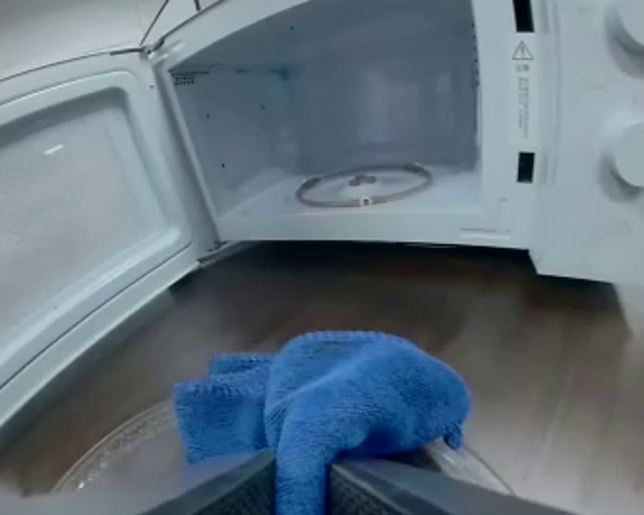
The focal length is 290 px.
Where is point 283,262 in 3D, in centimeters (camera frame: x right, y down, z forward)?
(-4.3, 0.5, 32.2)

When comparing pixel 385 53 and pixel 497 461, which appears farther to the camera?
pixel 385 53

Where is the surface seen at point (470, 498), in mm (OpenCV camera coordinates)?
(41, 61, 56)

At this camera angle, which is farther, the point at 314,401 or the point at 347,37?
the point at 347,37

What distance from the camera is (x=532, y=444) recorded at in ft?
0.342

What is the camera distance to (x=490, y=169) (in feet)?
0.680

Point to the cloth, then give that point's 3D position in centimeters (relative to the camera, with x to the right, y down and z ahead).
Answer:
(333, 397), at (0.5, 4.9, 9.5)

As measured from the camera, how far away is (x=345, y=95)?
1.461ft

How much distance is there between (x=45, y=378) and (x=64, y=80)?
26.8 centimetres

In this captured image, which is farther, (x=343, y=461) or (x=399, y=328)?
(x=399, y=328)

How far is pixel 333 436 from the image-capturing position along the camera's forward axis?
86mm

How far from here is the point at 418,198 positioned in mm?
292

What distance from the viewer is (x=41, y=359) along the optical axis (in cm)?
18.2

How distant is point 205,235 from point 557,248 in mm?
349

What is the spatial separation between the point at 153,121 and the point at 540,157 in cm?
34.4

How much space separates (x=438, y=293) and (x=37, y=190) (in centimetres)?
34.7

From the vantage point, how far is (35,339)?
180 mm

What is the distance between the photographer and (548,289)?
20.1 centimetres
